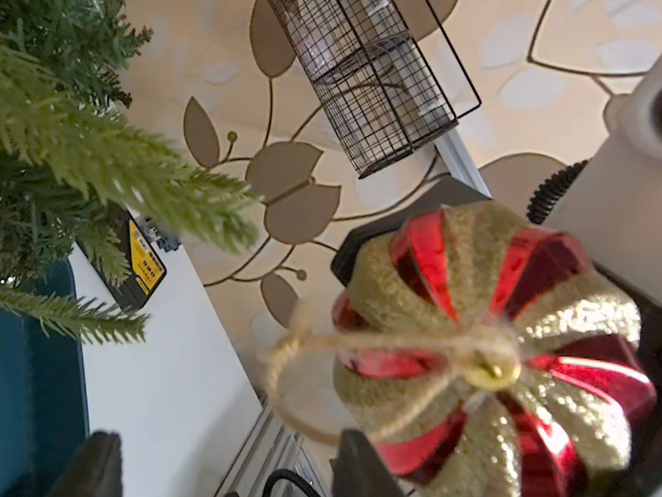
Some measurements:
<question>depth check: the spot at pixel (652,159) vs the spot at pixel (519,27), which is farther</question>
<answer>Probably the spot at pixel (519,27).</answer>
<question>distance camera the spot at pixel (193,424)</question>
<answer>654 mm, roughly.</answer>
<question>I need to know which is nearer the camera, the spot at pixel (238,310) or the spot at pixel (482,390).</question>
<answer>The spot at pixel (482,390) is closer to the camera.</answer>
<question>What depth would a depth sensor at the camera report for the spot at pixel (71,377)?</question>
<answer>Around 450 mm.</answer>
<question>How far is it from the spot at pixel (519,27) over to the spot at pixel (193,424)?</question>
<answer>Looks like 618 mm.</answer>
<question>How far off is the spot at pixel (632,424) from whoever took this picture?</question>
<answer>153 mm from the camera.</answer>
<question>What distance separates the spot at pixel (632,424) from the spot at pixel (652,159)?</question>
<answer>Approximately 90 mm.</answer>
